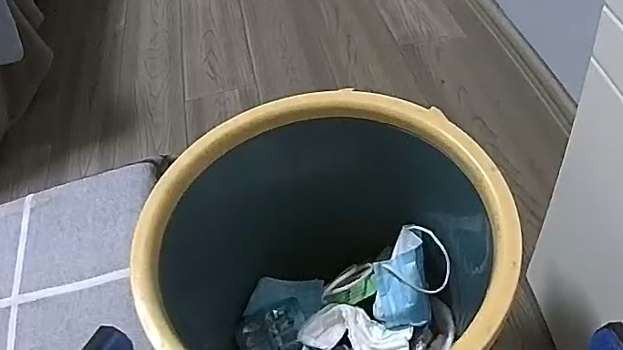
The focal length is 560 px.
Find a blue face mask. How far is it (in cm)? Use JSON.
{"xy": [400, 301], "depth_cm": 46.9}
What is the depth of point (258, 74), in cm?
88.4
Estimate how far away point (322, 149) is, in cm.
45.9
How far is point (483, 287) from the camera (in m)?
0.40
